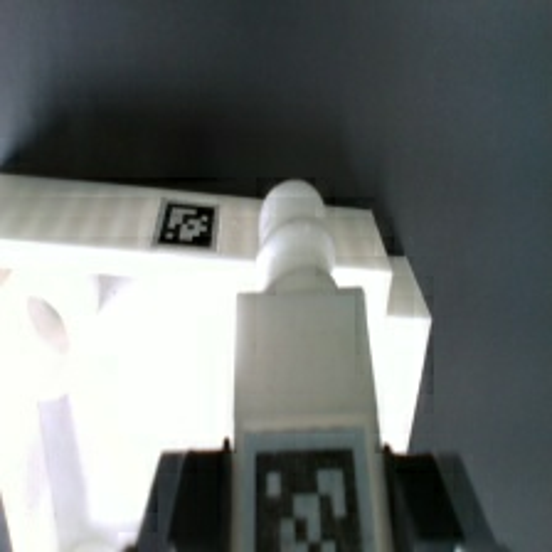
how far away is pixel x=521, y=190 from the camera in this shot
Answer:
18.0 cm
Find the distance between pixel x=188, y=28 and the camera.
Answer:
15.1 cm
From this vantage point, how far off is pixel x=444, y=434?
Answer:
22.1 cm
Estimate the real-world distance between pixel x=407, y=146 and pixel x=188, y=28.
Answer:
9.6 cm
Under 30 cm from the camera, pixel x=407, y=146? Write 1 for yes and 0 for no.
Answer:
1
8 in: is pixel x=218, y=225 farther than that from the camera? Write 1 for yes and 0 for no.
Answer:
0
